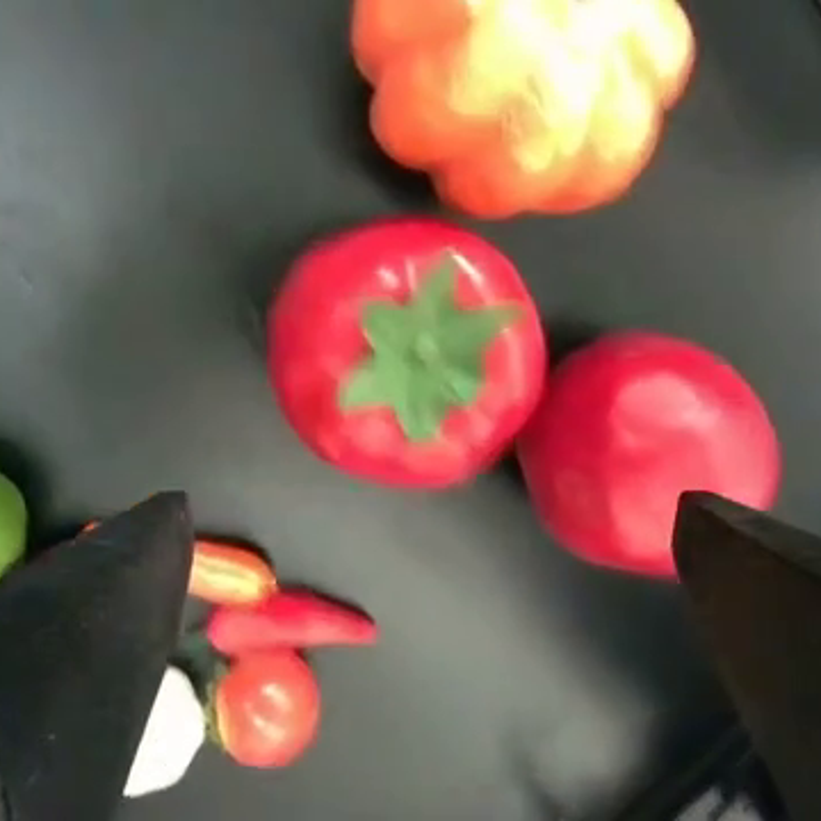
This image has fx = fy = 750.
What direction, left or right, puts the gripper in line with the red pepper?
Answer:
Left.
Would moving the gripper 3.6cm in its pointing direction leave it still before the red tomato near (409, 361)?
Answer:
Yes.
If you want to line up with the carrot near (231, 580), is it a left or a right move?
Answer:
Left.
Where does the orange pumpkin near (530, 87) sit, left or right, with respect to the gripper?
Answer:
Right.
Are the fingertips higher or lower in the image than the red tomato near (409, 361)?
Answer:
Lower.
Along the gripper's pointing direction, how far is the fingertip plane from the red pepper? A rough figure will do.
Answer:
10cm.
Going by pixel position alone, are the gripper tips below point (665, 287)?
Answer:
Yes.
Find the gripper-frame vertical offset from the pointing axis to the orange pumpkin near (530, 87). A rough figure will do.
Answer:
6cm up.
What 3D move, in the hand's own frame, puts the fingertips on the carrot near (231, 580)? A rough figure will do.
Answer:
6cm left, 7cm down and 10cm forward.
